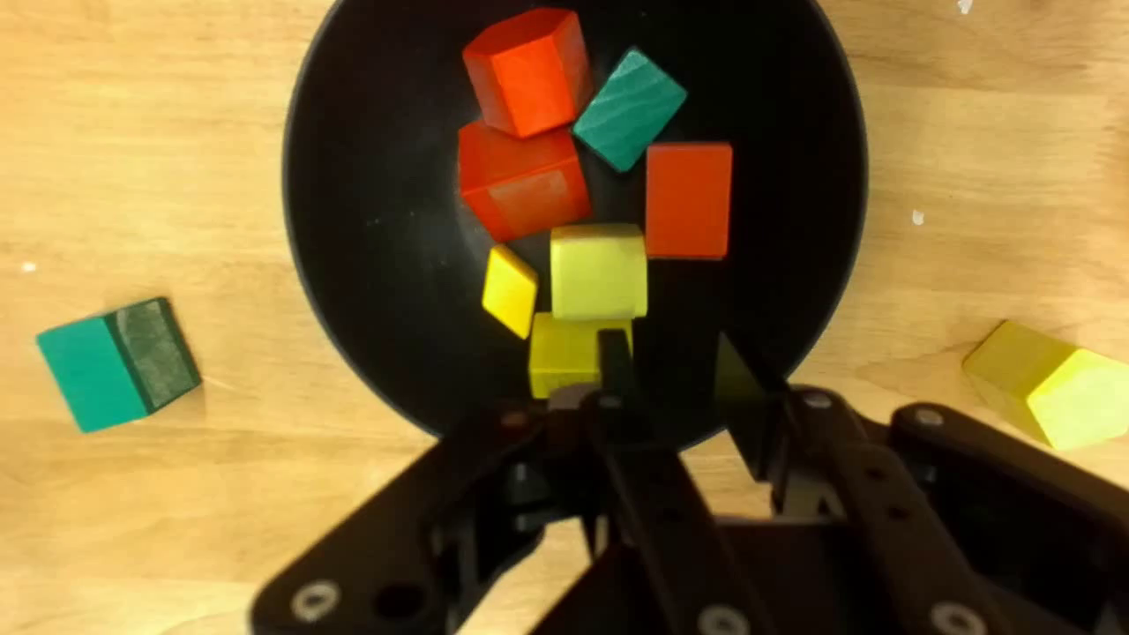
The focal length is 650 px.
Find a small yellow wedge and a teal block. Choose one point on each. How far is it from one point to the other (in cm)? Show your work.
Small yellow wedge: pixel (510, 290), depth ≈ 23.4 cm
Teal block: pixel (630, 110), depth ≈ 21.2 cm
Gap across the image ≈ 7.1 cm
Depth gap = 23.4 − 21.2 = 2.2 cm
Distance = √(gap across the image² + depth gap²) = √(7.1² + 2.2²) = 7.4 cm
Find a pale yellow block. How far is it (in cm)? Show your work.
Position in the image: (599, 272)
Edge pixels: (550, 272), (646, 272)
Apparent span = 646 − 550 = 96 px
True span ≈ 3.1 cm
Depth = focal length × true span ÷ apparent span = 650 × 3.1 ÷ 96 = 21.0 cm
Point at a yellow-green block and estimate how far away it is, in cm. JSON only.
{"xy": [565, 348], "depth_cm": 21.1}
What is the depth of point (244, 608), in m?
0.30
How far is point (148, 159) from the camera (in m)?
0.25
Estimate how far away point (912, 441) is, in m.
0.12
